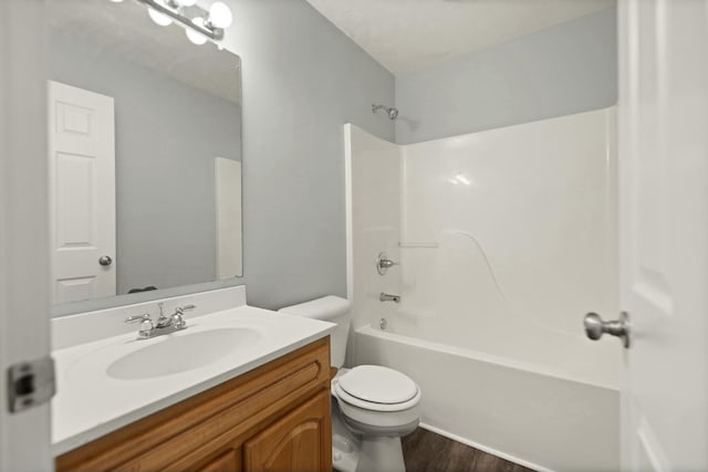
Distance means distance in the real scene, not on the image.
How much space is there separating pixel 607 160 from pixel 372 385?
1.86 m

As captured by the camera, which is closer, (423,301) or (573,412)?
(573,412)

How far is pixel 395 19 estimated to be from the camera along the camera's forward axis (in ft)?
6.33

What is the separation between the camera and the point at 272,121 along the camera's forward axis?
62.0 inches

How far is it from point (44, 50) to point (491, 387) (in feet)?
6.14

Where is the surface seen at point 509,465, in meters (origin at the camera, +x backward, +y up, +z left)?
(-1.52, -1.10, -0.74)

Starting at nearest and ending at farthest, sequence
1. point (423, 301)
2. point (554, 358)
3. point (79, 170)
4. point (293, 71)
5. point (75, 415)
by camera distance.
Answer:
1. point (75, 415)
2. point (79, 170)
3. point (293, 71)
4. point (554, 358)
5. point (423, 301)

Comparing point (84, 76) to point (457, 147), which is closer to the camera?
point (84, 76)

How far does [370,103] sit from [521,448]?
227 centimetres

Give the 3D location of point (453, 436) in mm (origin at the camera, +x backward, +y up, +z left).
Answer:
(-1696, -1068, -528)

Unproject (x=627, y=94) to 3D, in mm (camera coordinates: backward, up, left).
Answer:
(-624, 278, -537)

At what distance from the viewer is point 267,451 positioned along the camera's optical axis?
88cm

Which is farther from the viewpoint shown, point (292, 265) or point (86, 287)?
point (292, 265)

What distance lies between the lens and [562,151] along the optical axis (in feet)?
6.60

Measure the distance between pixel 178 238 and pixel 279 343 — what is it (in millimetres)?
608

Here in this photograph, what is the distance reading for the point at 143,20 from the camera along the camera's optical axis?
44.5 inches

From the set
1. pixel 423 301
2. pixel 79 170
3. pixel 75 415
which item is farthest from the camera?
pixel 423 301

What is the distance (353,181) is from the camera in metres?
2.05

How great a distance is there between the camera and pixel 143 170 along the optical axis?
1116mm

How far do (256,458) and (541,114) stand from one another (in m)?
2.46

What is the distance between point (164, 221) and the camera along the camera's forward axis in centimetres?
118

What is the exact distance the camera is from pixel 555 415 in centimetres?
143

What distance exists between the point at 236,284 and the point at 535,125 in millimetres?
2071
